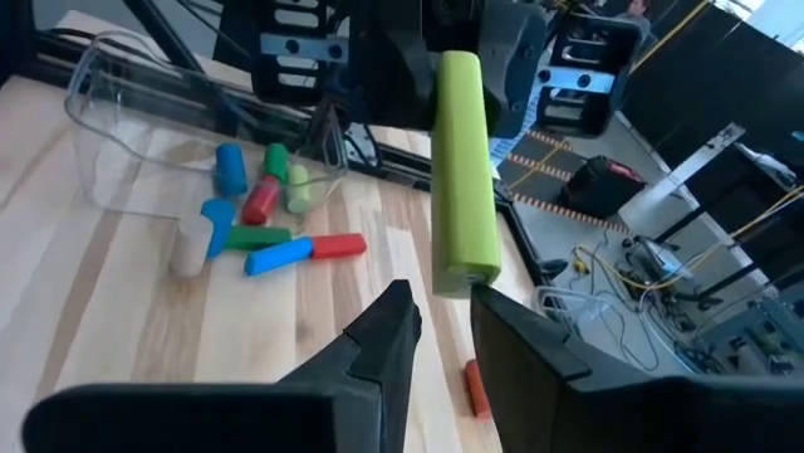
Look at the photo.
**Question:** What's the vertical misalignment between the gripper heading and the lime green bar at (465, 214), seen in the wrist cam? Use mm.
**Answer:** up by 22

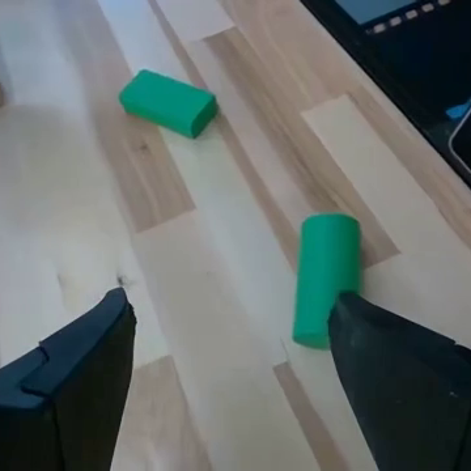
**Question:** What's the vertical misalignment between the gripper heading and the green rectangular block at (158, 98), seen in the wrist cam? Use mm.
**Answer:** up by 47

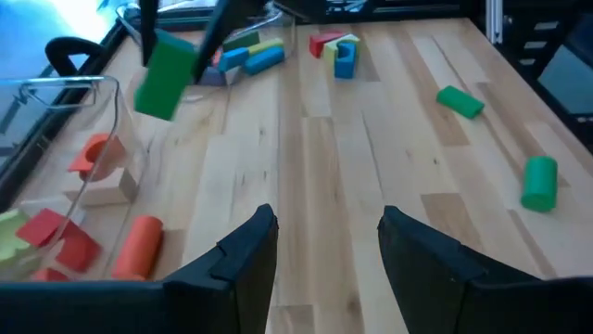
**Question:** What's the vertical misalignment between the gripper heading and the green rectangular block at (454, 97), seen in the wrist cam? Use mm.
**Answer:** up by 6

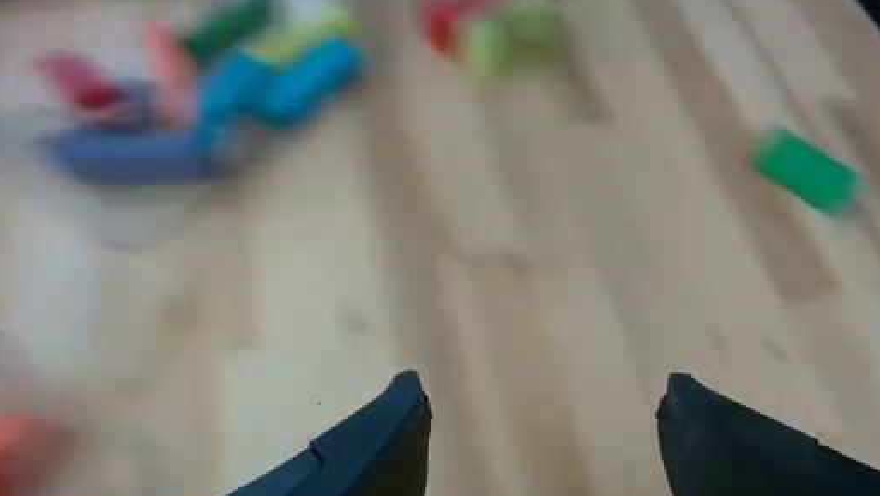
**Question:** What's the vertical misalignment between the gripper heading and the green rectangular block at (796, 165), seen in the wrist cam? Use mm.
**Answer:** up by 21

